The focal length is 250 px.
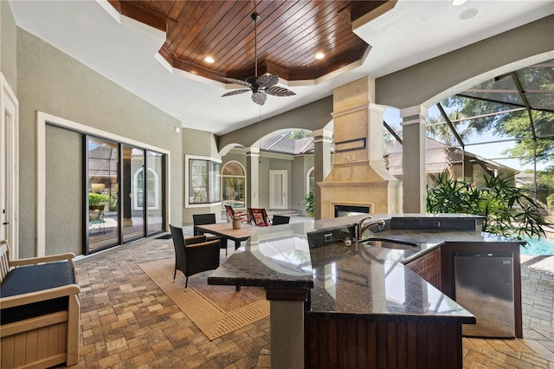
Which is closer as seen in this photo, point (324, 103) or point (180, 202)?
point (324, 103)

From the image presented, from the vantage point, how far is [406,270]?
1450 mm

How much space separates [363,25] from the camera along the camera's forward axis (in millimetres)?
3033

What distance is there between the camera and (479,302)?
2.18 meters

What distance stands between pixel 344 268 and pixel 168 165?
6236 millimetres

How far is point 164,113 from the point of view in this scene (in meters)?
6.53

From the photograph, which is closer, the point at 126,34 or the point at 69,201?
the point at 126,34

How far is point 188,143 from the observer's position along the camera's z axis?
26.9 ft

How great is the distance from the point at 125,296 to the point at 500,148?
8971mm

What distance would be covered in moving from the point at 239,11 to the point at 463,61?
10.6ft

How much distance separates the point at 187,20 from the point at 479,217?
14.0 ft

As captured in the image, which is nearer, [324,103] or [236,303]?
[236,303]

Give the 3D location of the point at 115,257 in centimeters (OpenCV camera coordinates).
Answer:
(-295, 134, 455)

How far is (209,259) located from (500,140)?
7.88m

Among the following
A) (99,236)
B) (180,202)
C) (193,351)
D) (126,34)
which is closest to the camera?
(193,351)

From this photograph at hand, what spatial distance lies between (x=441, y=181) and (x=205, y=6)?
4.49 metres

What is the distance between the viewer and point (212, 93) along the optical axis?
532 cm

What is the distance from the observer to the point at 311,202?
7.75 m

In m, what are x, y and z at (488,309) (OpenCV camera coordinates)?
(1.86, 1.10, 2.18)

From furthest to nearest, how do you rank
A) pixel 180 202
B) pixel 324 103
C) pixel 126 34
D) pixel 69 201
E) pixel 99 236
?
pixel 180 202 → pixel 324 103 → pixel 99 236 → pixel 69 201 → pixel 126 34

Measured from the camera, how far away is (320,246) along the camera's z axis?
2.06 meters

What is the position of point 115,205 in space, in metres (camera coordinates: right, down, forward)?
(-3.20, 0.42, 4.93)

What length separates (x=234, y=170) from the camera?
11.5 meters
